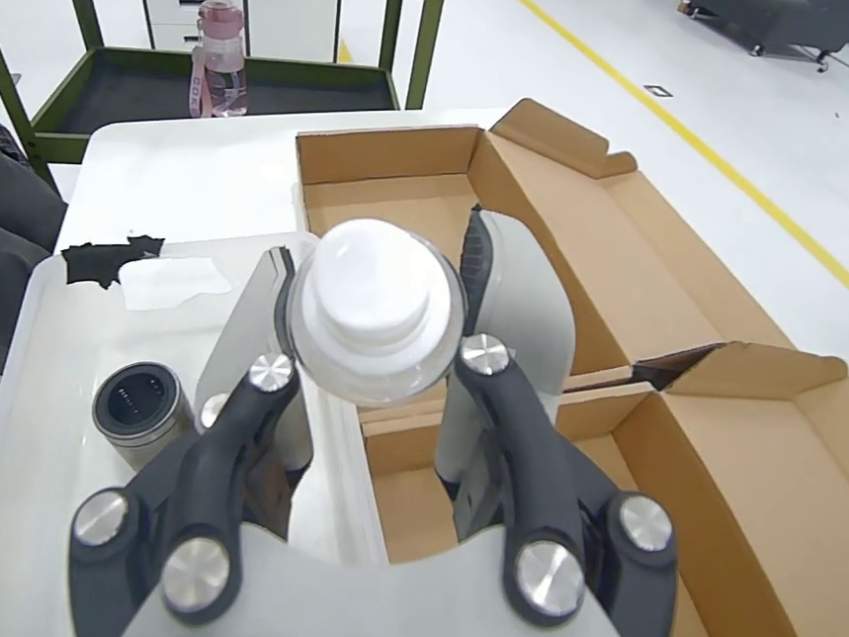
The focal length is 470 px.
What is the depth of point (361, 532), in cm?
22.9
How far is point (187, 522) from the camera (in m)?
0.062
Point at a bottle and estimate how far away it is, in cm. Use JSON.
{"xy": [218, 72], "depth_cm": 88.9}
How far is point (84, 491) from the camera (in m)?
0.310
